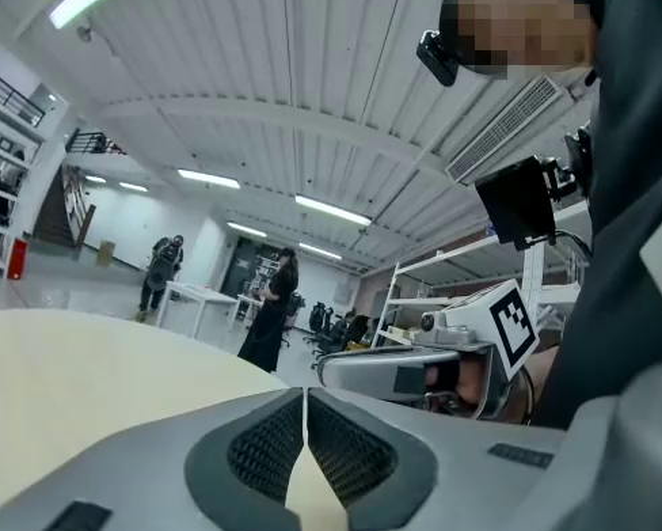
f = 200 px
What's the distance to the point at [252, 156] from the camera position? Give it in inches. Approximately 131.5 inches.
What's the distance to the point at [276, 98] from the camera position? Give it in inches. Approximately 84.6 inches.
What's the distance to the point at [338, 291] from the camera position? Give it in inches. Approximately 198.2 inches.
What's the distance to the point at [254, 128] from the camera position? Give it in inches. Approximately 104.6 inches.
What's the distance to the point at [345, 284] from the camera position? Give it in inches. Approximately 200.4 inches.
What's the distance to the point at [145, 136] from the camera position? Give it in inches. Approximately 106.3 inches.
